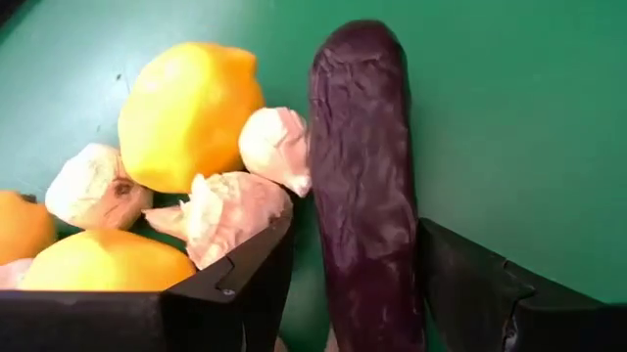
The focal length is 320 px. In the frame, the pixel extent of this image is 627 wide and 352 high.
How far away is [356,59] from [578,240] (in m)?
0.097

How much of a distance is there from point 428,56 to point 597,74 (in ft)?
0.214

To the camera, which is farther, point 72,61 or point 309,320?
point 72,61

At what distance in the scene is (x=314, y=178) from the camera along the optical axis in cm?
10.1

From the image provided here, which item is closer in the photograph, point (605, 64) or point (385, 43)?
point (385, 43)

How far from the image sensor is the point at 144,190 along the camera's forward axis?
0.141m

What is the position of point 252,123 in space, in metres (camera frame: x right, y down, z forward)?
(-0.023, -0.020, 0.115)

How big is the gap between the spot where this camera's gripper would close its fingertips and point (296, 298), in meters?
0.036

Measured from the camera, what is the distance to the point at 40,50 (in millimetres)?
255

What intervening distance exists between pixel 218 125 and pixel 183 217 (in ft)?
0.124

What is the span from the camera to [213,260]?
0.101m

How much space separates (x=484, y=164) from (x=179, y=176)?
118 mm

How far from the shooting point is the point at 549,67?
131mm

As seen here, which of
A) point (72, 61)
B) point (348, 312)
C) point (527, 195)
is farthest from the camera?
point (72, 61)

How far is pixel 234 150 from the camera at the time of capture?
123 millimetres

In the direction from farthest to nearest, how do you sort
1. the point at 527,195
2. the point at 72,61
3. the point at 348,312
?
the point at 72,61
the point at 527,195
the point at 348,312

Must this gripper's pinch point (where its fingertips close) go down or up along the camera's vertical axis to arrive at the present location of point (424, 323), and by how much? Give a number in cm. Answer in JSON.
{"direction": "down", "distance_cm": 2.3}

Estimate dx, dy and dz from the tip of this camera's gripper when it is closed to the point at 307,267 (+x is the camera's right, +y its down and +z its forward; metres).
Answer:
(-0.014, 0.016, 0.017)

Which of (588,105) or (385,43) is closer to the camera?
(385,43)

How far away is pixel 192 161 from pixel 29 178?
0.540ft

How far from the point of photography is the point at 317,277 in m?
0.124

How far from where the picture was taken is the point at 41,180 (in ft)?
0.652

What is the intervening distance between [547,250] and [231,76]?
130mm

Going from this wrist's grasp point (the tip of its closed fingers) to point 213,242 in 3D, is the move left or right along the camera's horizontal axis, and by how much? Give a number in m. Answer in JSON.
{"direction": "left", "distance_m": 0.043}

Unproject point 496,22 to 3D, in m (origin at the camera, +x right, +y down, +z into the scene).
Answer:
(0.083, -0.073, 0.145)

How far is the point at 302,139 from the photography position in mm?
111

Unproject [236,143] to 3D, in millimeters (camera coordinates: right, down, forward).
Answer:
(-31, -14, 123)
